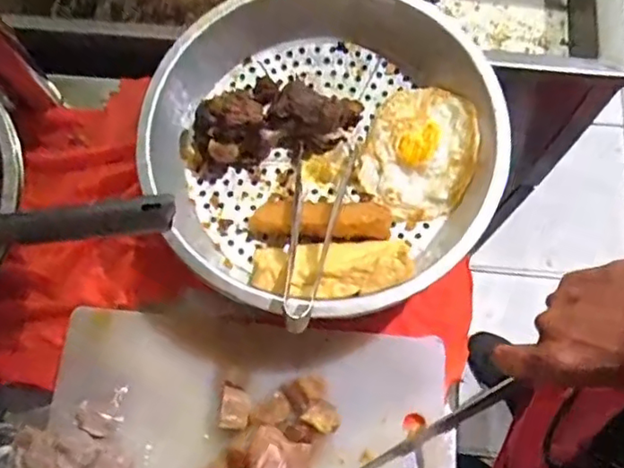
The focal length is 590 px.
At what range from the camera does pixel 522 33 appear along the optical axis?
2.006 ft

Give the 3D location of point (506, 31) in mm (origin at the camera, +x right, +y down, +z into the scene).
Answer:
(202, -211, 616)

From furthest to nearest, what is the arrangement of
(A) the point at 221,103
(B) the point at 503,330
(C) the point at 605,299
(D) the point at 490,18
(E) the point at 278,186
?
(B) the point at 503,330 → (D) the point at 490,18 → (E) the point at 278,186 → (A) the point at 221,103 → (C) the point at 605,299

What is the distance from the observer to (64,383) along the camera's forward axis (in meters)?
0.433

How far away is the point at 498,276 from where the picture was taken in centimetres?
134.7

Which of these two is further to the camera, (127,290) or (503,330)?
(503,330)

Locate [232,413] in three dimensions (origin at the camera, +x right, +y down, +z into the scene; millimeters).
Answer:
(-57, 129, 424)

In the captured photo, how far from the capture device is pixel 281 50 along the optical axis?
502mm

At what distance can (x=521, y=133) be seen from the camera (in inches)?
26.67

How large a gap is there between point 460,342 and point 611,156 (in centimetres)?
127.4

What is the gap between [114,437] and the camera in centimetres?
43.1

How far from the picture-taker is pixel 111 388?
17.30 inches

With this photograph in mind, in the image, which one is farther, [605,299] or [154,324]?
[154,324]

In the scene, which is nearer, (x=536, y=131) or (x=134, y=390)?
(x=134, y=390)

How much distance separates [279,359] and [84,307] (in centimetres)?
16.0

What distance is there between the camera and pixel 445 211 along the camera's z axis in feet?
1.484

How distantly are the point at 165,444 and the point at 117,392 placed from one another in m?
0.052

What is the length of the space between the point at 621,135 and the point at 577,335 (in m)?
1.303

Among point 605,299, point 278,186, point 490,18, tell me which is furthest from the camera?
point 490,18

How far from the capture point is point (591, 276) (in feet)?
1.276

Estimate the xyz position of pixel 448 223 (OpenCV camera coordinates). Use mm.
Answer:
(104, -8, 451)

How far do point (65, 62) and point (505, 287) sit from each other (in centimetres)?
107.5

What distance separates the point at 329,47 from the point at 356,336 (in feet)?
0.795
